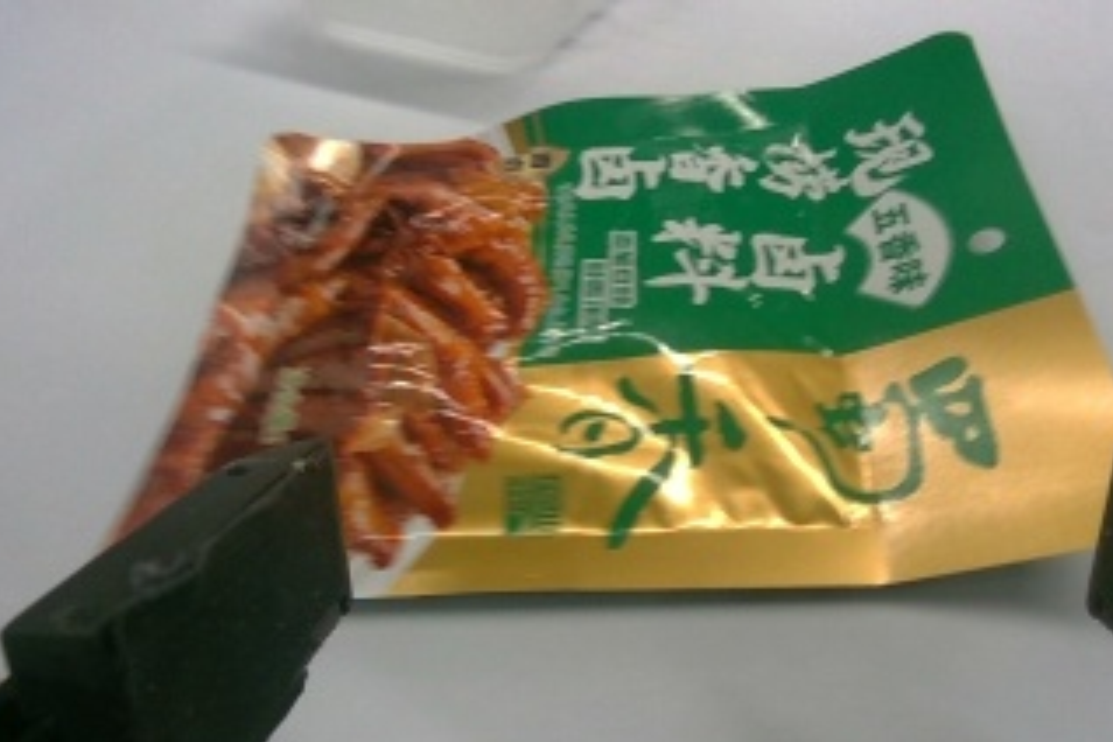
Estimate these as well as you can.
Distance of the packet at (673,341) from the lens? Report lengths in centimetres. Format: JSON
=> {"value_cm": 19.1}
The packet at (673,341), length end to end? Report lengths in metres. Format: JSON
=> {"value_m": 0.224}
